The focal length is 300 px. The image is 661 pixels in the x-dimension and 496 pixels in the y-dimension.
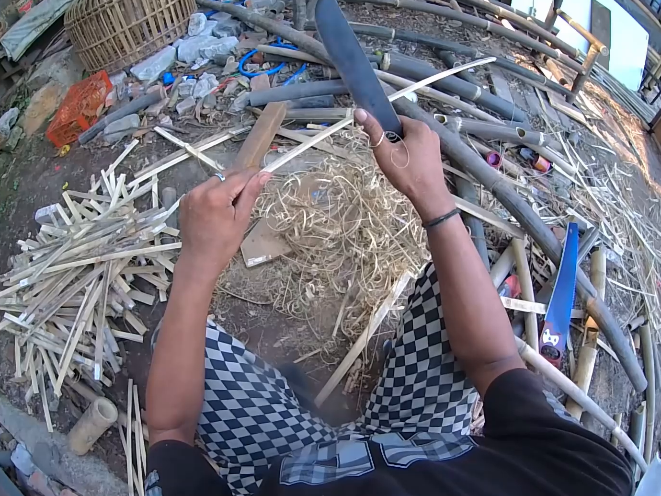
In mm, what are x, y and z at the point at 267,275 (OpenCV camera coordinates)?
(-166, 72, 766)

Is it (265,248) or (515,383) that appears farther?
(265,248)

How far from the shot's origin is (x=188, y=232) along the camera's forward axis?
0.30 m

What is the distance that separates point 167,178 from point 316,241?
1.909ft

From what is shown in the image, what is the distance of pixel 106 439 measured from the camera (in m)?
0.54

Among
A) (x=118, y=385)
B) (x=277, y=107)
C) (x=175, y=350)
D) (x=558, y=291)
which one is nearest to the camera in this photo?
(x=175, y=350)

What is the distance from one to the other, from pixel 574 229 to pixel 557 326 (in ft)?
1.00

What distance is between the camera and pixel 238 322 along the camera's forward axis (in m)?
0.72

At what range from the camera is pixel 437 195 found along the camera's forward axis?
32.2 cm

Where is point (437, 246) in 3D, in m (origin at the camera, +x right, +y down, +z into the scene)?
(0.129, -0.002, 0.341)

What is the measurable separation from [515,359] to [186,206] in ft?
1.50

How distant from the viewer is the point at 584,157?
1.03m

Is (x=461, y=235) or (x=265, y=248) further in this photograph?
(x=265, y=248)

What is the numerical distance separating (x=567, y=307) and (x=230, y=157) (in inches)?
47.51

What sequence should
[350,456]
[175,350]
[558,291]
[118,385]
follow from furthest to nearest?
[558,291] > [118,385] > [175,350] > [350,456]

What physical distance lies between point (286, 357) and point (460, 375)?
0.45 m

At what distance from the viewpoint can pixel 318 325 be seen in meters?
0.72

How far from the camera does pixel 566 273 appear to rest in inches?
26.86

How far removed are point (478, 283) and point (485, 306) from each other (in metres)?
0.03

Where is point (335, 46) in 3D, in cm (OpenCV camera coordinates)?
(0.7, -23.0, 27.8)

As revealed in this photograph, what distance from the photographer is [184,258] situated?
0.30 m

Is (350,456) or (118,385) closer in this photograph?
(350,456)

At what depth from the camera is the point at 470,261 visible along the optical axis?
0.33 metres
